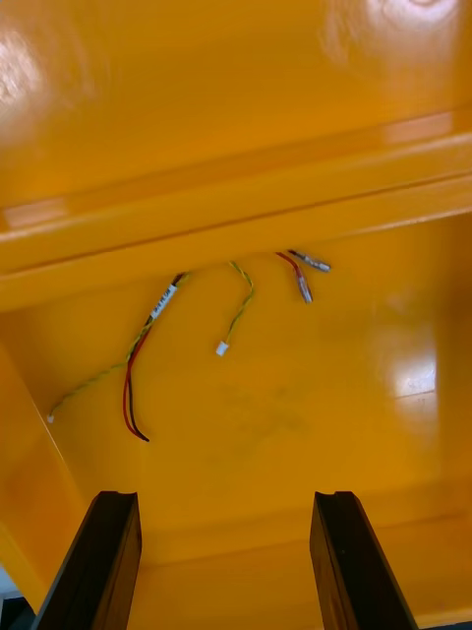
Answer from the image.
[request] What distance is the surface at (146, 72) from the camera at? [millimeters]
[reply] The camera is 181 mm from the surface at (146, 72).
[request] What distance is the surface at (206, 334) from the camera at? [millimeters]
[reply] The camera is 239 mm from the surface at (206, 334).
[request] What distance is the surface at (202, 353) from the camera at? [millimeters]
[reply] The camera is 245 mm from the surface at (202, 353).
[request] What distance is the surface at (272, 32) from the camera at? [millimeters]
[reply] The camera is 177 mm from the surface at (272, 32).
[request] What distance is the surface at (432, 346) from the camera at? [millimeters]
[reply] The camera is 251 mm from the surface at (432, 346).
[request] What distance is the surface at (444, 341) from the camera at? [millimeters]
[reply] The camera is 250 mm from the surface at (444, 341).
